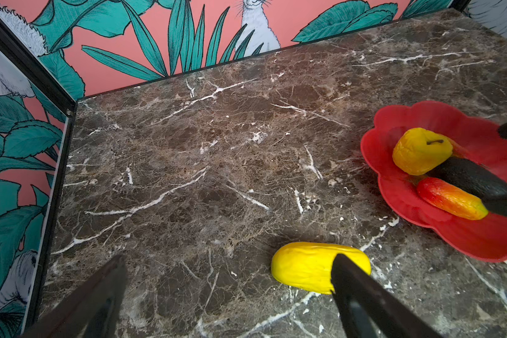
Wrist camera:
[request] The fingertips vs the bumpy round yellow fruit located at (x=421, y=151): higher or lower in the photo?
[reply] In the photo, the fingertips appear lower than the bumpy round yellow fruit located at (x=421, y=151).
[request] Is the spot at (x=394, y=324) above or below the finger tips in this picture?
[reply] The spot at (x=394, y=324) appears below the finger tips in the picture.
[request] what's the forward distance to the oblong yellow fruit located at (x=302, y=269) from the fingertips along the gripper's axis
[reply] The approach depth from the fingertips to the oblong yellow fruit located at (x=302, y=269) is about 11.1 cm.
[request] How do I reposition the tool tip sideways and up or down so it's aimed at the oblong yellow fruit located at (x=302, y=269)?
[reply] To face the oblong yellow fruit located at (x=302, y=269) head-on, the hand should translate 9.6 cm right and 16.3 cm down.
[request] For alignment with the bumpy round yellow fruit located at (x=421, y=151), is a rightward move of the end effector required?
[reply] Yep.
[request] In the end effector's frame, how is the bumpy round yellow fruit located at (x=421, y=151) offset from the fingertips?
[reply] The fingertips will meet the bumpy round yellow fruit located at (x=421, y=151) after a gripper-frame move of 30.2 cm right, 6.1 cm down and 22.1 cm forward.
